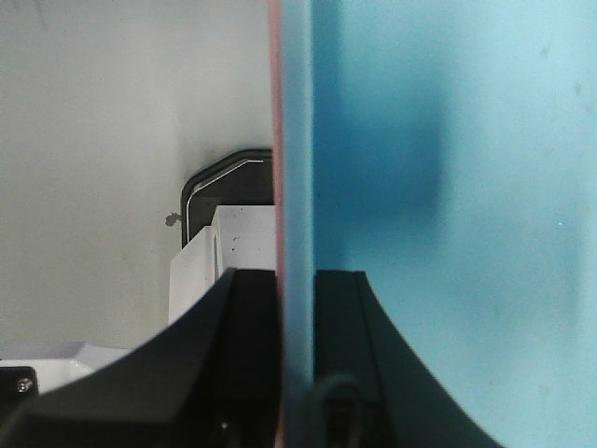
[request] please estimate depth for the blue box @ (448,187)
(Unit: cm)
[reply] 16.7 centimeters
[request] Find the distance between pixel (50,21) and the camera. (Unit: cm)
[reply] 95.6 centimeters
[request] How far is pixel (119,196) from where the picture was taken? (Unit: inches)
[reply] 39.9 inches
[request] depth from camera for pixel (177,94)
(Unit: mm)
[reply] 980 millimeters
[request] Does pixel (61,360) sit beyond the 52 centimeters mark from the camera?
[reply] no
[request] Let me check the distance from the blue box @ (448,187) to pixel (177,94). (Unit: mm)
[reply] 892 millimeters
